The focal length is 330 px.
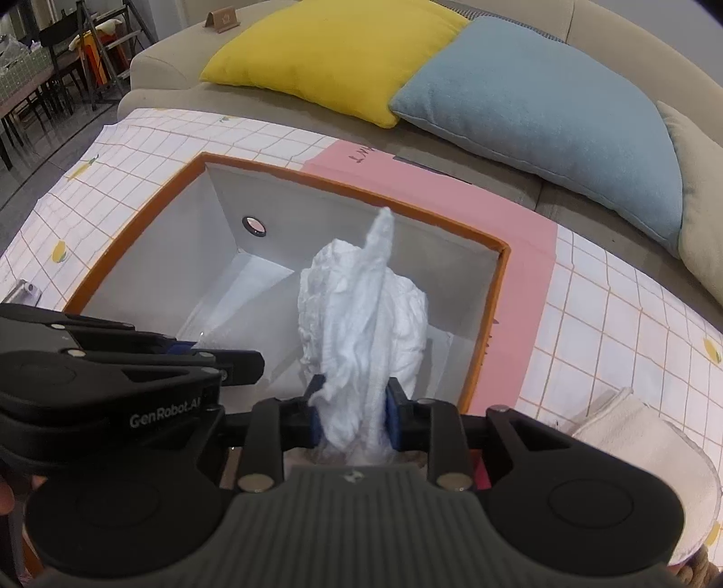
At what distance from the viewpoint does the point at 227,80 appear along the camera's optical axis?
1.550 ft

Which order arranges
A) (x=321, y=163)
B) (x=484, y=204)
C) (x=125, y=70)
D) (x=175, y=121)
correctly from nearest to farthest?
(x=484, y=204) < (x=321, y=163) < (x=175, y=121) < (x=125, y=70)

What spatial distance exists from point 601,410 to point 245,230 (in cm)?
32.6

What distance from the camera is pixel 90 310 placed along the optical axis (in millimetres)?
162

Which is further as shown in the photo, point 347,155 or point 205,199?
point 347,155

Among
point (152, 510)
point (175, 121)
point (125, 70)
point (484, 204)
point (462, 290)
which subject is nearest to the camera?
point (152, 510)

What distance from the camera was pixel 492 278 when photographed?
162mm

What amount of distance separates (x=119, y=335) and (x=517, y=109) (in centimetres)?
42.2

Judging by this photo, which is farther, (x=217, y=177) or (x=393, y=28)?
(x=393, y=28)

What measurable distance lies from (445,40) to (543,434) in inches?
22.47

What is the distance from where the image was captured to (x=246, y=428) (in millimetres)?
84

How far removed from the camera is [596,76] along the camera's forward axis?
33.1 centimetres

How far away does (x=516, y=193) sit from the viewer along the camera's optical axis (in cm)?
37.5

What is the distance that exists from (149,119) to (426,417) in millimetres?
677

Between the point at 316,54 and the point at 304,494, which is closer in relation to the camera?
the point at 304,494

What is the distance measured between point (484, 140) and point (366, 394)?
13.75 inches

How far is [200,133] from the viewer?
1.384ft

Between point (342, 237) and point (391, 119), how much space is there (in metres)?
0.252

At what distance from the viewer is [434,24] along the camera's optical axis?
0.417m

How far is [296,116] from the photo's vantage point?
44.0 centimetres

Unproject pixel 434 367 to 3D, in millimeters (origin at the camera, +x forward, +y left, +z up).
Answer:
(244, -58, -46)

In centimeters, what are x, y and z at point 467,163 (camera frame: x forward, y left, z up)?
(39.1, -14.3, 18.1)

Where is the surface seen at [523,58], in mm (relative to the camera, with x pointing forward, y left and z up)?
(343, -238, 352)
